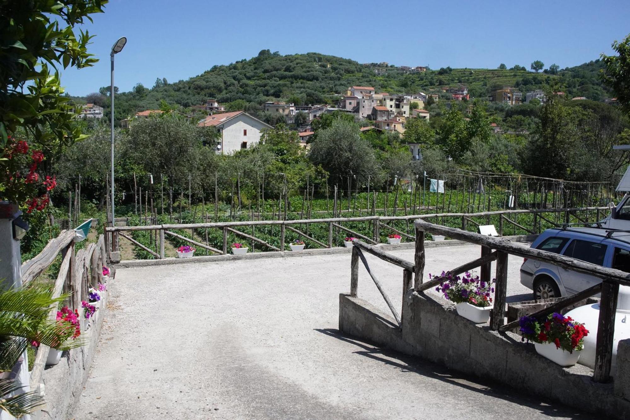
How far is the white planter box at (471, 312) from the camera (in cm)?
567.6
